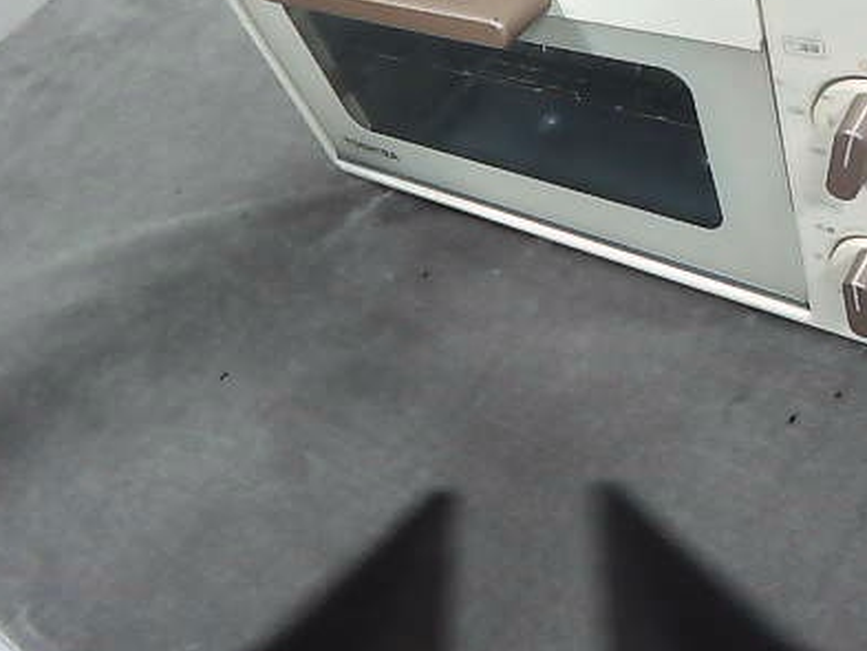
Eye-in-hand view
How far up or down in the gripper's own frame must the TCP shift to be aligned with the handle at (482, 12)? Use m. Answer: 0.034 metres up
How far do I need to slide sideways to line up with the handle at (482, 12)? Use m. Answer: 0.014 metres to the left
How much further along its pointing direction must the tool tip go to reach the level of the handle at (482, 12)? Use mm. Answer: 252 millimetres
